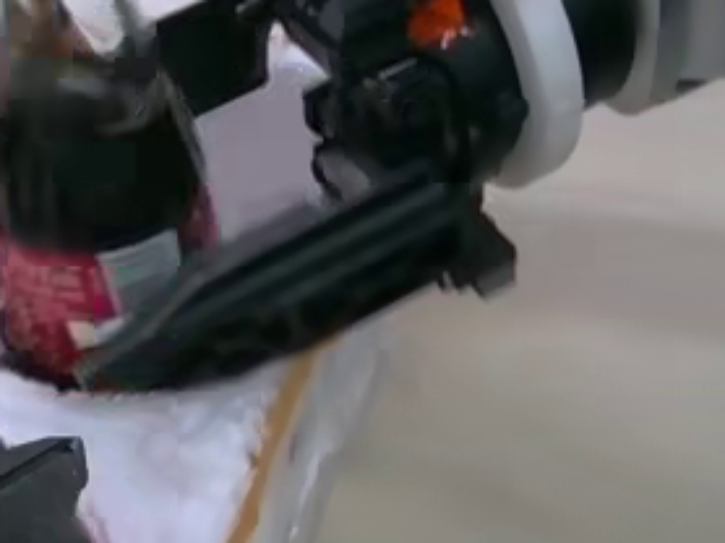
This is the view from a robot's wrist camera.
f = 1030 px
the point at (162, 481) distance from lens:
186mm
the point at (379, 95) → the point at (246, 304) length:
49mm
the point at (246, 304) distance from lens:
195mm
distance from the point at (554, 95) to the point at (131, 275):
90mm
